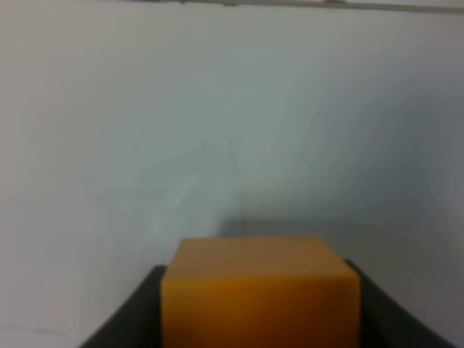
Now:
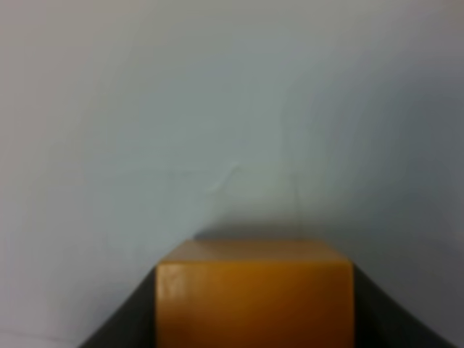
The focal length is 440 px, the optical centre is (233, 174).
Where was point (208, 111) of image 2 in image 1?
[173, 144]
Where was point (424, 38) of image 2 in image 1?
[341, 86]
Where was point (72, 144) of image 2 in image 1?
[61, 173]
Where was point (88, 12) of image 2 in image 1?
[74, 64]
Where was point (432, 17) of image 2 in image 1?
[347, 70]
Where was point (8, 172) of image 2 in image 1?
[8, 197]
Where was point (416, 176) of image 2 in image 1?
[337, 195]
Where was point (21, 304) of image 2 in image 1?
[19, 306]
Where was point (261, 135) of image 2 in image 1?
[216, 164]
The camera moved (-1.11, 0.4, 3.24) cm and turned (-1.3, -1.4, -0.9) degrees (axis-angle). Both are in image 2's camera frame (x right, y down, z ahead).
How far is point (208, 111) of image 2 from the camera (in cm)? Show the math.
Same point in image 1: (173, 144)
Lens distortion: small
With the camera's turn undone = (173, 144) rotated by (1.3, 1.4, 0.9) degrees = (184, 133)
Parallax in x = 184 − 208 = -24 px
Pixels from centre = 184 − 233 = -49 px
Depth = (focal length × move right − pixels from centre × move ahead) ÷ parallax = (440 × (-1.11) − (-49) × 3.24) ÷ (-24) = (-488.4 − (-158.76)) ÷ (-24) = -329.64 ÷ (-24) = 13.7 cm
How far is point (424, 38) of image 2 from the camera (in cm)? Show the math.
Same point in image 1: (341, 86)
Lens distortion: small
With the camera's turn undone = (341, 86) rotated by (1.3, 1.4, 0.9) degrees = (354, 77)
Parallax in x = 354 − 424 = -70 px
Pixels from centre = 354 − 233 = 121 px
Depth = (focal length × move right − pixels from centre × move ahead) ÷ parallax = (440 × (-1.11) − 121 × 3.24) ÷ (-70) = (-488.4 − 392.04) ÷ (-70) = -880.44 ÷ (-70) = 12.6 cm
